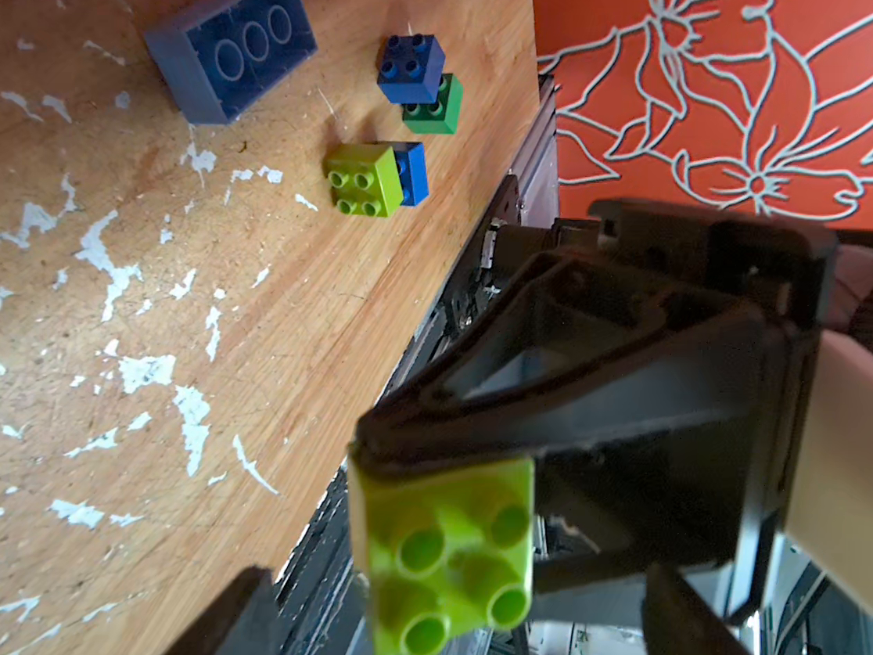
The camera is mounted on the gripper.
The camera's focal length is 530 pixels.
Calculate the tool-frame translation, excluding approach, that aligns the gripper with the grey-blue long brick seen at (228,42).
Left by 3 inches; up by 3 inches.

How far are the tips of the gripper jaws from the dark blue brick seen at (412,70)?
11 inches.

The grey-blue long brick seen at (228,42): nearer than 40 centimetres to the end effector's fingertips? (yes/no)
Yes.

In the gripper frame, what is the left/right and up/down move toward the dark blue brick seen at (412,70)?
Left by 1 inch; up by 2 inches.

